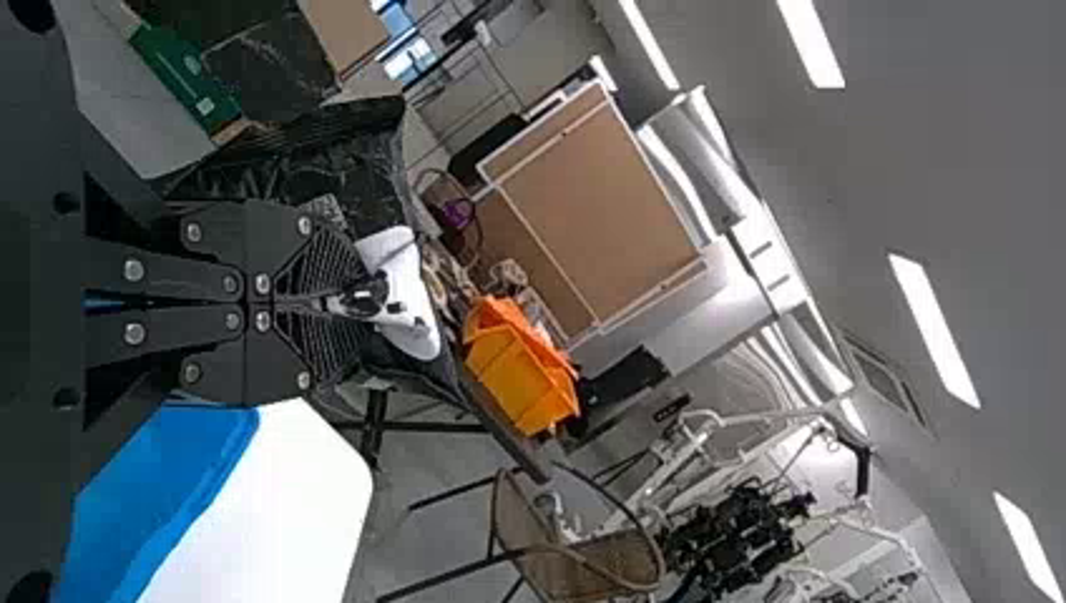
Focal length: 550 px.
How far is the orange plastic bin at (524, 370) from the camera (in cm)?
143.1
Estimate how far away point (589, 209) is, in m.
3.535
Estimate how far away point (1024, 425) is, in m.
3.225
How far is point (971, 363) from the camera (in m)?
3.340
